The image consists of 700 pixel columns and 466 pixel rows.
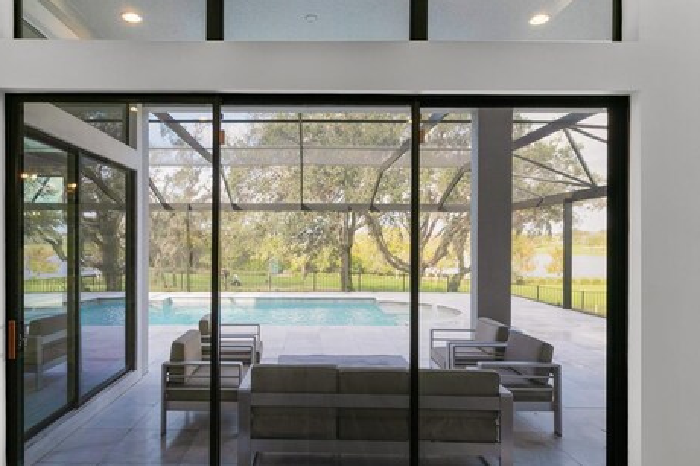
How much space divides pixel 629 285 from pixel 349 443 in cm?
198

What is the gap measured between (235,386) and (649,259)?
8.53 feet

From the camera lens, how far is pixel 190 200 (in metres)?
3.04

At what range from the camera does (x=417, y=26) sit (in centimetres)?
316

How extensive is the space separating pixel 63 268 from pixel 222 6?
75.7 inches

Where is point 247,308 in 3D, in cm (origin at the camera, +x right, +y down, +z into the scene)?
(-65, 47, 311)

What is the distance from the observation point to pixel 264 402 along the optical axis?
315 centimetres

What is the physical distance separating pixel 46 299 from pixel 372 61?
2498 millimetres

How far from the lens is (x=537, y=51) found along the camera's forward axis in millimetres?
3159

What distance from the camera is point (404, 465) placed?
124 inches

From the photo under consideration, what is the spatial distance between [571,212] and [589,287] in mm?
486

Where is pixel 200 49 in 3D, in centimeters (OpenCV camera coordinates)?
(-90, -110, 296)

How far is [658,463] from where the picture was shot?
314 centimetres

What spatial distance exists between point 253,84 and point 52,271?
1722 millimetres

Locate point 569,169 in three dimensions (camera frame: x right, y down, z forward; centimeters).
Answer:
(139, -40, 341)

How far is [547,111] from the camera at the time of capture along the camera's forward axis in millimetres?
3349

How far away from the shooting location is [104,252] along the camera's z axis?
120 inches

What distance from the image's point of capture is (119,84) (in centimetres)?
290
